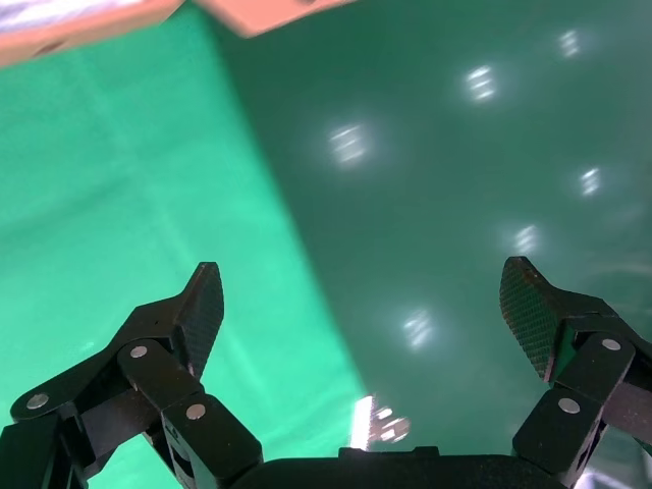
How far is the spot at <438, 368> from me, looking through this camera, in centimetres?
55.1 centimetres

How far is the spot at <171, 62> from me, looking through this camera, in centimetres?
36.1 centimetres

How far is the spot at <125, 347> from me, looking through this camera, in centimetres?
10.2 centimetres

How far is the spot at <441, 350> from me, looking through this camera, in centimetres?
54.9 centimetres

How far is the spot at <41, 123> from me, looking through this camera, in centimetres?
31.5 centimetres

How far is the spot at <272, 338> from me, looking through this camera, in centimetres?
42.4 centimetres

